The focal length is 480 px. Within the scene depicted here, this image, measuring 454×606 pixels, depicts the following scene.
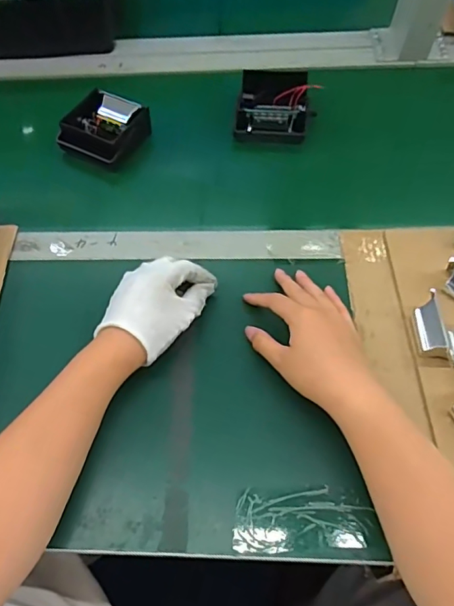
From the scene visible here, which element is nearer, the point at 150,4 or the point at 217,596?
the point at 217,596

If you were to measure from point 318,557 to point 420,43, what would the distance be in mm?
665

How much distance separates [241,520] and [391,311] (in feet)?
0.82

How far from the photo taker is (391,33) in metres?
0.75

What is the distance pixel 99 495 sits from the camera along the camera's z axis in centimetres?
39.5

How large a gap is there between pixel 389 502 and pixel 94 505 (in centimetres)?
23.6

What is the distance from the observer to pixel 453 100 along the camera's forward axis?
0.83 metres

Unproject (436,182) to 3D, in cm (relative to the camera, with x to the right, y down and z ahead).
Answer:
(35.8, -20.2, 90.5)

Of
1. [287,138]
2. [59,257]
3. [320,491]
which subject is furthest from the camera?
[287,138]

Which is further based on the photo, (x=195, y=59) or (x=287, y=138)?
(x=195, y=59)

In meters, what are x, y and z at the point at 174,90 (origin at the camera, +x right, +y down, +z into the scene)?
(-0.095, -0.361, 0.864)

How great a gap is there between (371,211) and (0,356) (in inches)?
29.07

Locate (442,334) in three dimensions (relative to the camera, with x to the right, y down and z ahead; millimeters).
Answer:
(195, 31, 465)

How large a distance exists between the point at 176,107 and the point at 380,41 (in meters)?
0.34

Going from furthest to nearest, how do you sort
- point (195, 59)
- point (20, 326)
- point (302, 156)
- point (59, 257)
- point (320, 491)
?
point (302, 156) > point (195, 59) > point (59, 257) > point (20, 326) > point (320, 491)

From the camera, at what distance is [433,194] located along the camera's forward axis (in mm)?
915

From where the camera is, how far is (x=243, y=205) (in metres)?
1.05

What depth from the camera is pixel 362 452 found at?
0.38m

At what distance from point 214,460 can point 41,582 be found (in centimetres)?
29.8

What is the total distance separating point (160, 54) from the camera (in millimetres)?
763

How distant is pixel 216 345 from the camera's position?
47.2 centimetres

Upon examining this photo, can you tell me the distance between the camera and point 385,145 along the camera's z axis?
900 millimetres

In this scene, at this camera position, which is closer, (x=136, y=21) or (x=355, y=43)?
(x=355, y=43)
